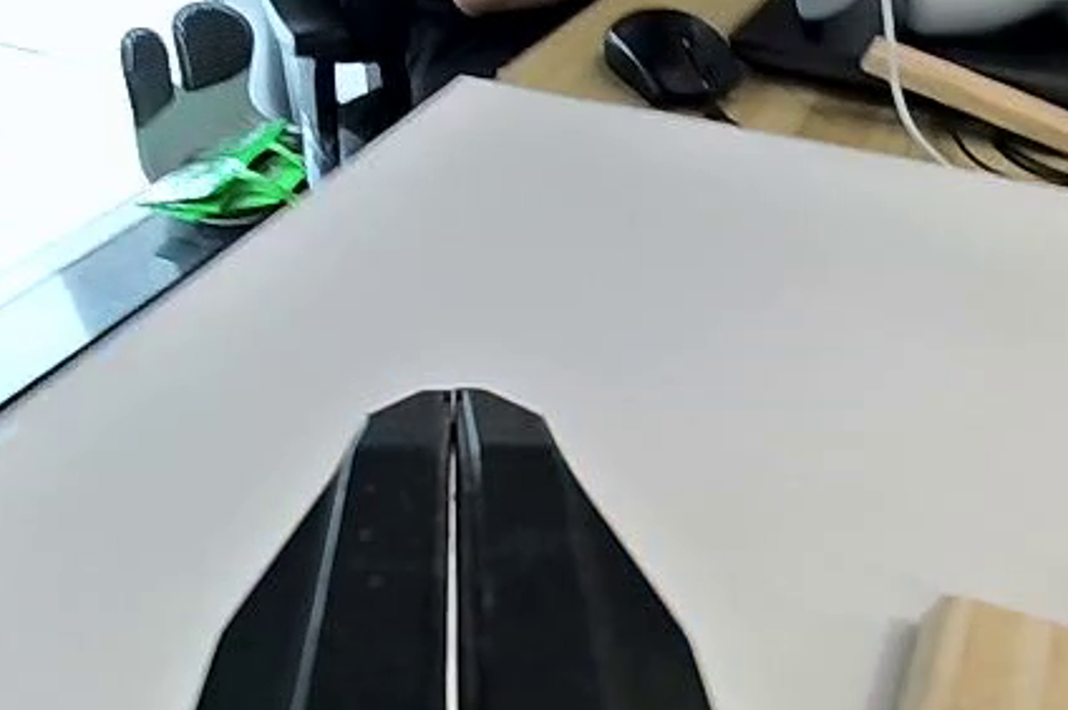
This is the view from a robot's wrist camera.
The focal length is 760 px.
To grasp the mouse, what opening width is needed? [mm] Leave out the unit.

88

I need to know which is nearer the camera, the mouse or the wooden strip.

wooden strip

